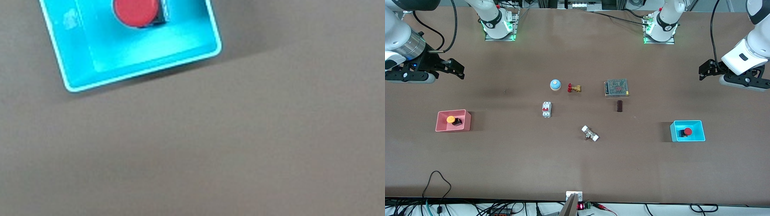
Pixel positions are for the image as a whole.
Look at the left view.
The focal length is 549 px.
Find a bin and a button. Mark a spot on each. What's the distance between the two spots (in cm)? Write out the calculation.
Bin: at (64, 33), depth ≈ 49.7 cm
Button: at (137, 3), depth ≈ 46.1 cm
Difference across the image ≈ 7.5 cm
Depth difference = 49.7 − 46.1 = 3.6 cm
Total distance = √(difference across the image² + depth difference²) = √(7.5² + 3.6²) = 8.3 cm
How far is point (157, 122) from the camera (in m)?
0.56
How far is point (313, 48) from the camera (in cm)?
53.9
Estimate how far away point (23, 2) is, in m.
0.55
